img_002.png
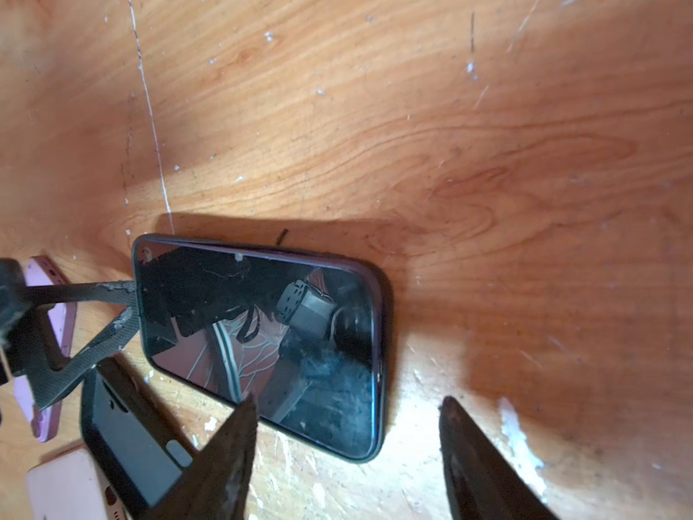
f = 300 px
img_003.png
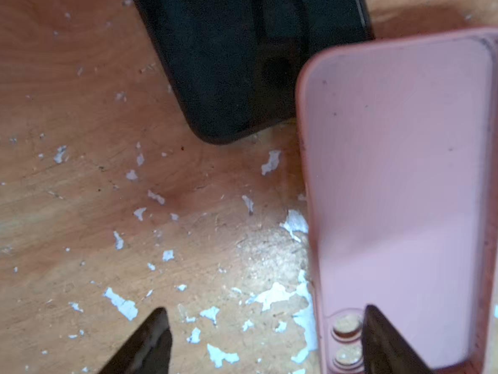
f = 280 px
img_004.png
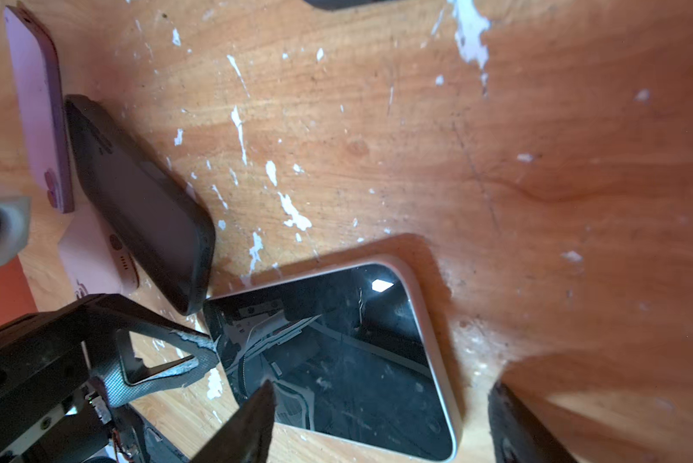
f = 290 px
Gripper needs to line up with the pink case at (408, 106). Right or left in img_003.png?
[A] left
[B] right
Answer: [B] right
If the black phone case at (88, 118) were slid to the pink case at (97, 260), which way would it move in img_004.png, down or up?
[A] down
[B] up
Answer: [A] down
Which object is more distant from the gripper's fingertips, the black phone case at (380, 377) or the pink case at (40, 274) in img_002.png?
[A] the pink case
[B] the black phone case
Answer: [A] the pink case
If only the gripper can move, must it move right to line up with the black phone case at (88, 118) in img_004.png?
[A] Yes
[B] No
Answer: [B] No
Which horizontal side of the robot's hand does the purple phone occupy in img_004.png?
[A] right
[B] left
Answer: [B] left
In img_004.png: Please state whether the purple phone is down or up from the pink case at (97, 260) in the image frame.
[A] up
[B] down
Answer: [A] up
